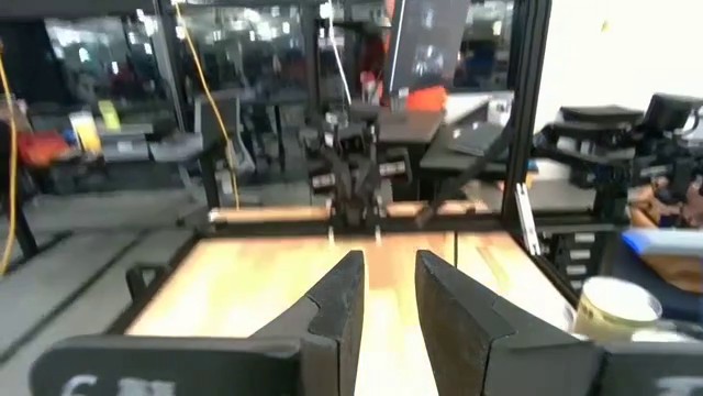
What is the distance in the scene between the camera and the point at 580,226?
0.81m

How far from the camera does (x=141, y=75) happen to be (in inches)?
129.07

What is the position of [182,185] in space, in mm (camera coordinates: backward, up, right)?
(-3564, 166, -1727)

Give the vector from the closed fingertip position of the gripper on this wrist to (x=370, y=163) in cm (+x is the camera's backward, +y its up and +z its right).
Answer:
(-51.5, 8.6, 1.8)

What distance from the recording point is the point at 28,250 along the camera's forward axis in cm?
251.4

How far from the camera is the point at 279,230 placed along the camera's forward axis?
835 millimetres

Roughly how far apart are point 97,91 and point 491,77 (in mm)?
3773

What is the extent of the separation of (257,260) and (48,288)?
216.2 centimetres

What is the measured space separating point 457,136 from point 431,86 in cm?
20.5

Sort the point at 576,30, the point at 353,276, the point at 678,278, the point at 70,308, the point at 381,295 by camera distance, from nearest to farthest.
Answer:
the point at 353,276, the point at 381,295, the point at 678,278, the point at 70,308, the point at 576,30

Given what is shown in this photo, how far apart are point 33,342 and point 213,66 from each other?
8.376ft

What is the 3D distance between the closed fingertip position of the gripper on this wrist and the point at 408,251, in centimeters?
66.1

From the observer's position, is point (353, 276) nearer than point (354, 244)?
Yes

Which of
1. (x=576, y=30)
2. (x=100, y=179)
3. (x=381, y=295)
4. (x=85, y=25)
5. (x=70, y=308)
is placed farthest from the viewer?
(x=100, y=179)

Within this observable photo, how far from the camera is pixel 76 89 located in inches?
127.68

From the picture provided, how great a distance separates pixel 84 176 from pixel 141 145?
219.7cm

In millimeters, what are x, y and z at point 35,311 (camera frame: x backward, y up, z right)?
(-1909, -596, -1729)

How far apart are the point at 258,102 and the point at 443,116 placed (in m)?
2.45

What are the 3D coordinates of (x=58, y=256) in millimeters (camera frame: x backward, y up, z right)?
(-2464, -385, -2073)

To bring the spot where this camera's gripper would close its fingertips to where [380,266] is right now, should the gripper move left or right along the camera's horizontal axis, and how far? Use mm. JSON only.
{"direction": "right", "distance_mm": 41}

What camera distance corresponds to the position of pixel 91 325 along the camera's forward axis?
178.9cm

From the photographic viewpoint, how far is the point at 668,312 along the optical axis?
0.99 m

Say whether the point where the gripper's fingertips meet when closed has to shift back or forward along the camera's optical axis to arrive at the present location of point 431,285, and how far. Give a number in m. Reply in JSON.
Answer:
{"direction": "back", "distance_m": 0.022}

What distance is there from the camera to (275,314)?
0.58 metres

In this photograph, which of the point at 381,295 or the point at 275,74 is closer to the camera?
the point at 381,295

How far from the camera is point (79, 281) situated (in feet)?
7.12

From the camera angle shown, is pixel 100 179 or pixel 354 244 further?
pixel 100 179
